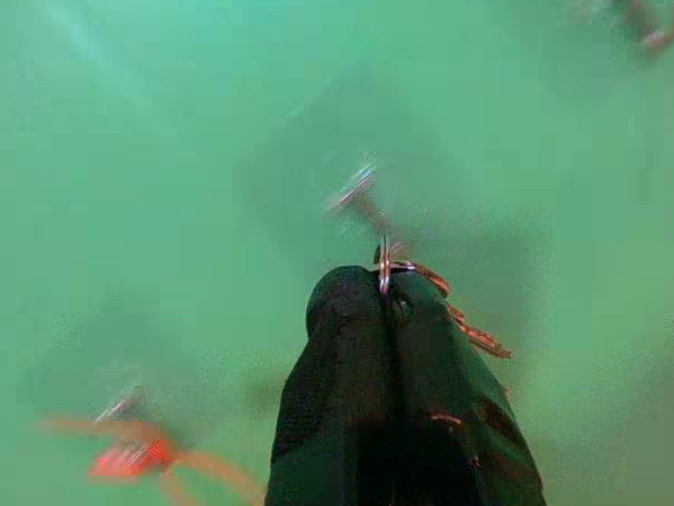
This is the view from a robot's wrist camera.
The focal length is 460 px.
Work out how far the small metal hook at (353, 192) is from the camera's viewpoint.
~0.115m.

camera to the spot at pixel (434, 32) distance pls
~0.107m.

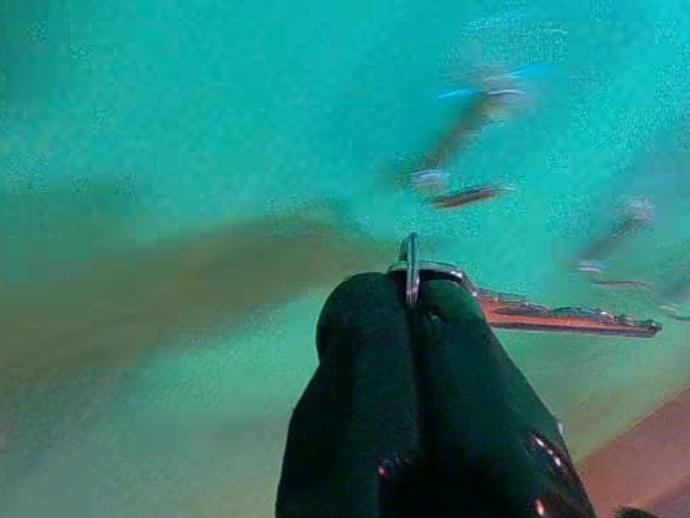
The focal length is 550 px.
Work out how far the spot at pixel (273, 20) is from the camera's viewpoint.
~0.078m.

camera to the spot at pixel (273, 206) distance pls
~0.105m.

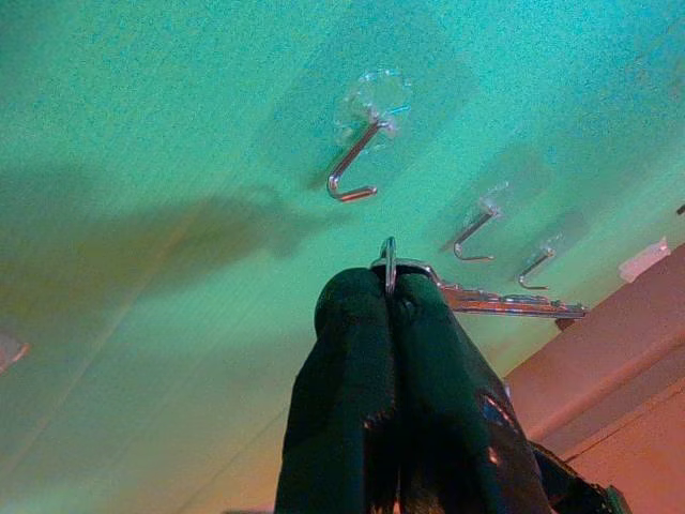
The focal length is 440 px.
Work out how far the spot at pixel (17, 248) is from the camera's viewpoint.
~0.101m.

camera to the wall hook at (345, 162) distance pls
~0.130m.

